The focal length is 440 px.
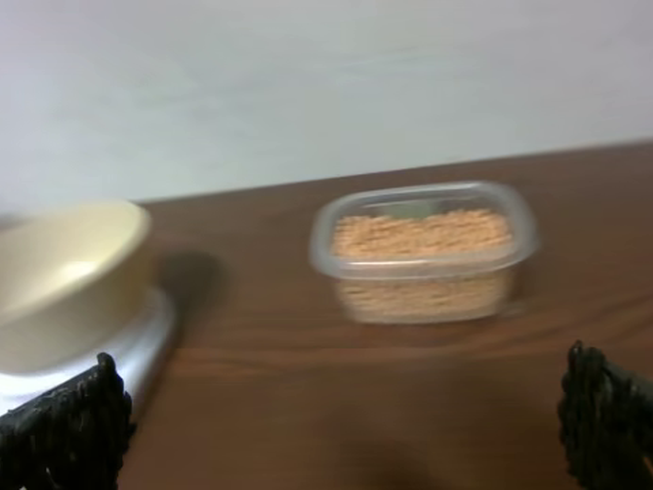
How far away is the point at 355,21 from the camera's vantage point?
51.9 centimetres

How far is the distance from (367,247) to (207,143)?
0.349m

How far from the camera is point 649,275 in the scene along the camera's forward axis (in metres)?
0.349

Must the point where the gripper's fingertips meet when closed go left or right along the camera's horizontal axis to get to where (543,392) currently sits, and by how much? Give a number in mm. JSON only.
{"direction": "right", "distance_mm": 137}

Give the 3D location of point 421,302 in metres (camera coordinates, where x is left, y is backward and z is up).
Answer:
(-0.070, -0.326, -0.043)

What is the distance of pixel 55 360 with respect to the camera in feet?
0.973

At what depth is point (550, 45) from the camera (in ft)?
1.709

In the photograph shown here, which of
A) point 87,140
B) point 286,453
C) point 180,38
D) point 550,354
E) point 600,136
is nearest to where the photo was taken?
point 286,453

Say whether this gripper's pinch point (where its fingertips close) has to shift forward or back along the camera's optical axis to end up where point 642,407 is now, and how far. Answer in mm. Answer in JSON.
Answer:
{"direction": "back", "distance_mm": 26}

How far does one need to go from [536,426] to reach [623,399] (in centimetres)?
21.6

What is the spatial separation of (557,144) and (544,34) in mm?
143

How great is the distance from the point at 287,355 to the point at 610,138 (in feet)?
1.709

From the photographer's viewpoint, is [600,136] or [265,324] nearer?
[265,324]

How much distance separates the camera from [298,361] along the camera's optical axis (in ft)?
1.110

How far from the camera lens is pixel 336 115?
57.8 cm

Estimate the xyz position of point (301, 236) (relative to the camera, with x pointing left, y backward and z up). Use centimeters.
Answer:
(2.8, -50.0, 1.0)

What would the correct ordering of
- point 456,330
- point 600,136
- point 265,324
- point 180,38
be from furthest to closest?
point 600,136
point 180,38
point 265,324
point 456,330

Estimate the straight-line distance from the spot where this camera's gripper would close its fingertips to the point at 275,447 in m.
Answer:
0.210

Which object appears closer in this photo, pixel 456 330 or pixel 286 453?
pixel 286 453

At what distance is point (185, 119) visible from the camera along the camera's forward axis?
0.590m

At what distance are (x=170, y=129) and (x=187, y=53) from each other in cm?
10.4

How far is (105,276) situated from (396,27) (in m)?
0.426

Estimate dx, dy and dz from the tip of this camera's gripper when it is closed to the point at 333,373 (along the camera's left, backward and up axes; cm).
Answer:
(-0.4, -22.7, -5.9)

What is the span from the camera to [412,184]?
56.5cm

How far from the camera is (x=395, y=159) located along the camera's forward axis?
1.987 ft

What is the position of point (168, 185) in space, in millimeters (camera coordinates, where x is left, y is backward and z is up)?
(229, -644, 86)

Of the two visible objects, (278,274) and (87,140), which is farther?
(87,140)
